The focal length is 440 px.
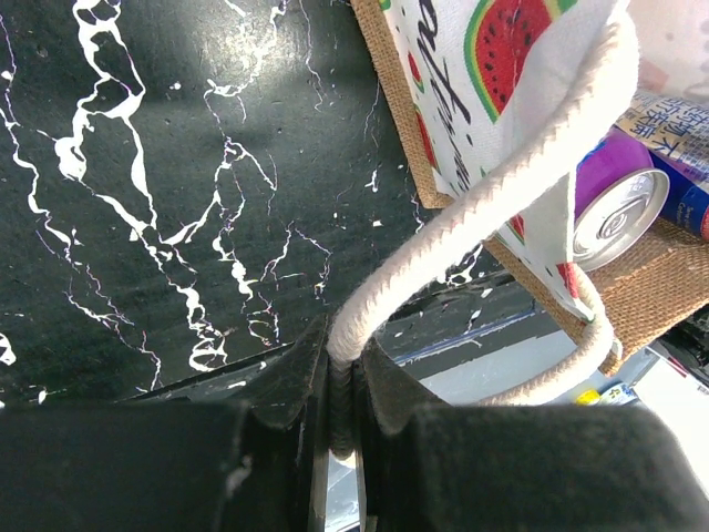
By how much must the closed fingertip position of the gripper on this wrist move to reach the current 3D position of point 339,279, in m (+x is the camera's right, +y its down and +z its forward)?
(-0.003, -0.011, 0.167)

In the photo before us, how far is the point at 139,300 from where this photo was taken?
0.26 metres

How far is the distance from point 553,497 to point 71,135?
0.22 m

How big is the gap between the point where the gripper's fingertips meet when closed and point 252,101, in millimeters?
122

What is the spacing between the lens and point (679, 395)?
830mm

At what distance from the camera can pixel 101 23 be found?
164 mm

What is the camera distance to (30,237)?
0.21m

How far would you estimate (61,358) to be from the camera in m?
0.26

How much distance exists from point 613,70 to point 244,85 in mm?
168

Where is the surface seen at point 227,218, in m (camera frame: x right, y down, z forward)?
(-0.067, -0.028, 0.244)

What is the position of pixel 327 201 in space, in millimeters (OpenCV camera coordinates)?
(-12, -41, 264)

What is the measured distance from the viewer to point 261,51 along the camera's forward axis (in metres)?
0.19

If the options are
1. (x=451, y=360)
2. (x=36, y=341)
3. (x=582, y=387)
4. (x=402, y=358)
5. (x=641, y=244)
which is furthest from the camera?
(x=582, y=387)

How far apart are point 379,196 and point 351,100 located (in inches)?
2.74

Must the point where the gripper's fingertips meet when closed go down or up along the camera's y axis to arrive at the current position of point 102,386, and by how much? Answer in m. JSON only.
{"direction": "down", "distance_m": 0.060}

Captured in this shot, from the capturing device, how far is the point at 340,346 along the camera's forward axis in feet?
0.34

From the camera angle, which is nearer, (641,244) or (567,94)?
(567,94)

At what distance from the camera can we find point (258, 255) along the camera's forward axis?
0.27 metres

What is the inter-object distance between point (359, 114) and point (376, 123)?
1.3cm

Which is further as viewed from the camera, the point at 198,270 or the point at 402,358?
the point at 402,358

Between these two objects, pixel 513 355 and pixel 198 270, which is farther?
pixel 513 355

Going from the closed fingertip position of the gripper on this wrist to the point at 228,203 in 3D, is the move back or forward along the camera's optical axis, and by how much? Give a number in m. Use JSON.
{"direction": "forward", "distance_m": 0.089}

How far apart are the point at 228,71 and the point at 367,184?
4.16 inches

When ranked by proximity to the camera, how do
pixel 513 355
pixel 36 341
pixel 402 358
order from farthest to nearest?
pixel 513 355 > pixel 402 358 > pixel 36 341

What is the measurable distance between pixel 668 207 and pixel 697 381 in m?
0.78

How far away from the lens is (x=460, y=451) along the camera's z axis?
32 mm

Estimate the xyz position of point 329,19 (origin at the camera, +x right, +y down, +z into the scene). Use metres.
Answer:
(-0.008, -0.114, 0.196)
